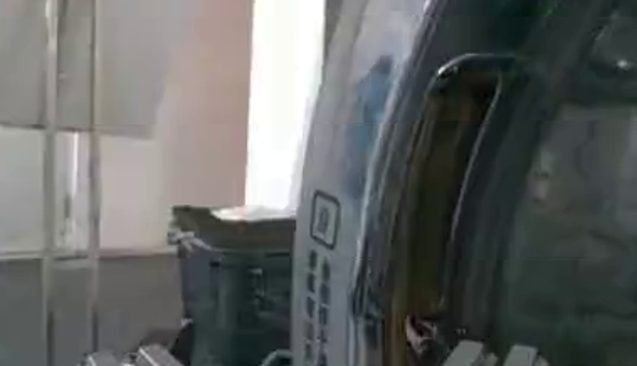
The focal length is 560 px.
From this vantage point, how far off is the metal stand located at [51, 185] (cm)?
Around 126.9cm
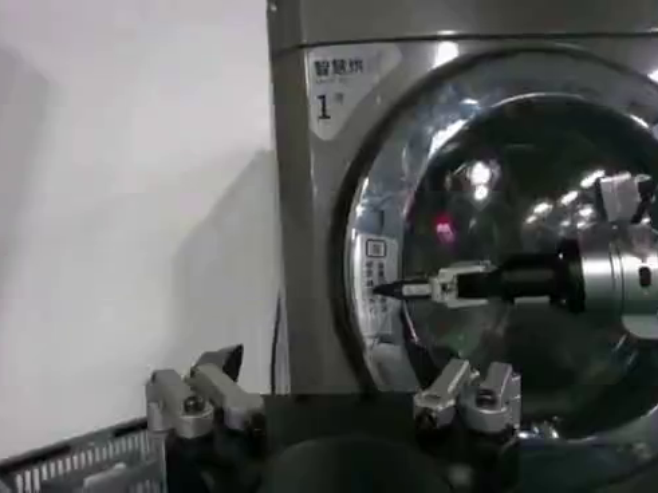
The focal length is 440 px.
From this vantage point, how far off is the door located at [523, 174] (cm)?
Around 64.7cm
